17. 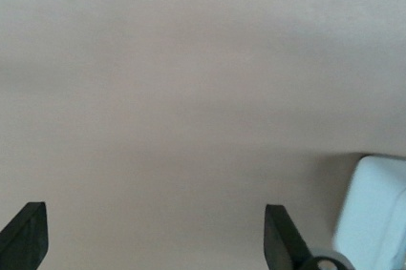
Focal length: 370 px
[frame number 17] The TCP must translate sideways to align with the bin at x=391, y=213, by 0.233 m right.
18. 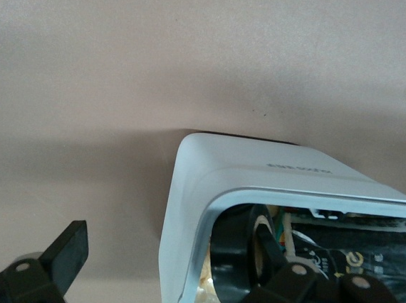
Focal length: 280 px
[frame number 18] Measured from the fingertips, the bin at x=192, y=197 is 0.029 m away.
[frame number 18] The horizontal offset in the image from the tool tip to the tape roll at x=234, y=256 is 0.034 m right.
